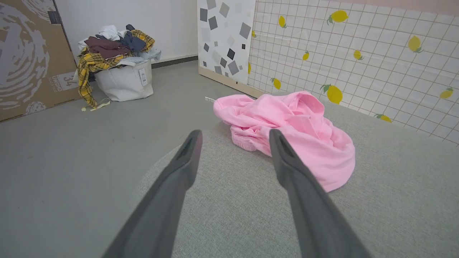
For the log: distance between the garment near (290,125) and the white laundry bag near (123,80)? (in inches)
About 44.6 inches.
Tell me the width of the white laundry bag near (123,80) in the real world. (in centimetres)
I'd estimate 22.7 centimetres.
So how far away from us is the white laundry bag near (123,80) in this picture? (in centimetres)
It's 108.3 centimetres away.
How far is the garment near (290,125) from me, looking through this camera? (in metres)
Approximately 0.279 metres.
